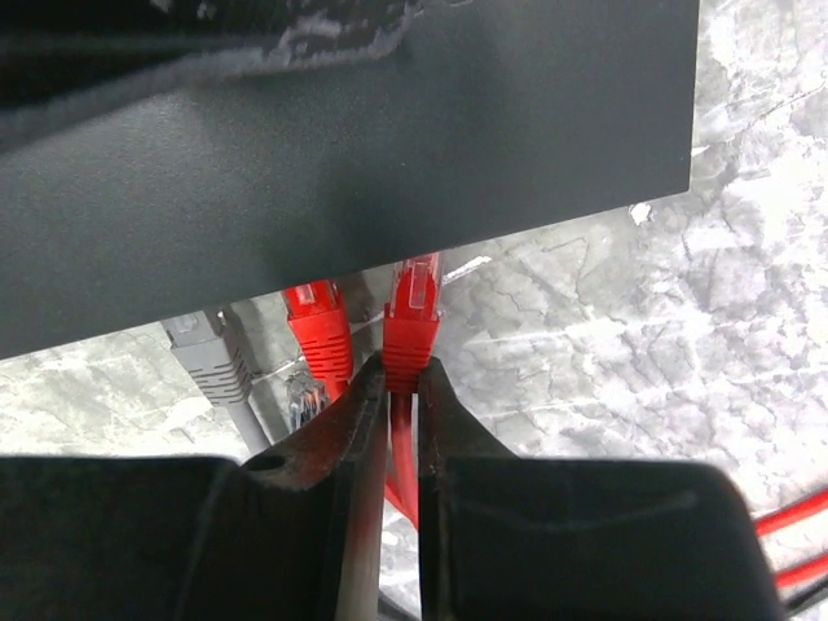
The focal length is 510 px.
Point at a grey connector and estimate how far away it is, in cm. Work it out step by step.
Position in the image: (205, 346)
Opposite edges: (202, 392), (244, 363)
Apparent size = √((244 - 202)² + (392 - 363)²) = 51 px
Physical size ≈ 1.3 cm
Distance from the camera = focal length · physical size / apparent size = 510 · 1.3 / 51 = 13.0 cm
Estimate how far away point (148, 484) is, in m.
0.033
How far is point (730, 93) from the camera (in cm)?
12.3
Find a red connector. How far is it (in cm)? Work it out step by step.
Position in the image: (317, 320)
Opposite edges: (300, 347), (350, 334)
Apparent size = √((350 - 300)² + (347 - 334)²) = 52 px
Physical size ≈ 1.3 cm
Distance from the camera = focal length · physical size / apparent size = 510 · 1.3 / 52 = 12.8 cm
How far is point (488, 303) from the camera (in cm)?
14.5
